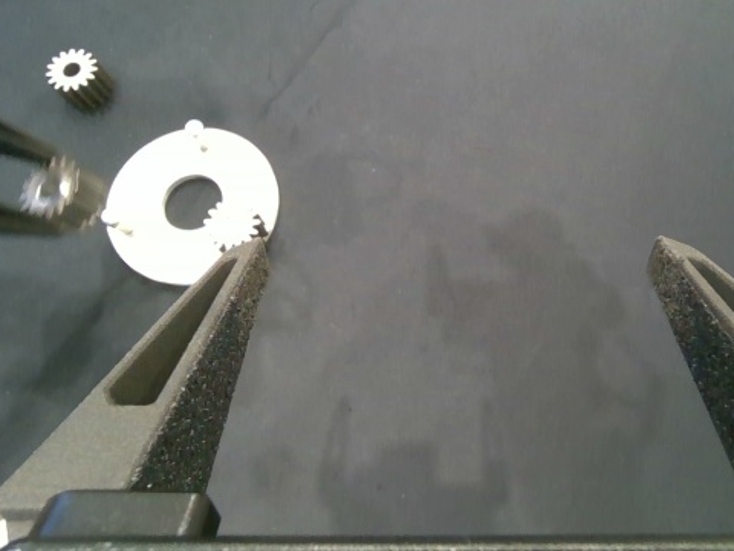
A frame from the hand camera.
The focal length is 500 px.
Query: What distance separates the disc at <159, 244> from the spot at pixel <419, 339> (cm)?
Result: 21.8 centimetres
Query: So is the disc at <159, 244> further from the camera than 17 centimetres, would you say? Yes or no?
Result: yes
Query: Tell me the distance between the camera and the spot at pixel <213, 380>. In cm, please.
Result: 9.5 centimetres
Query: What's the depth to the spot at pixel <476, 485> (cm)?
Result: 34.6 centimetres
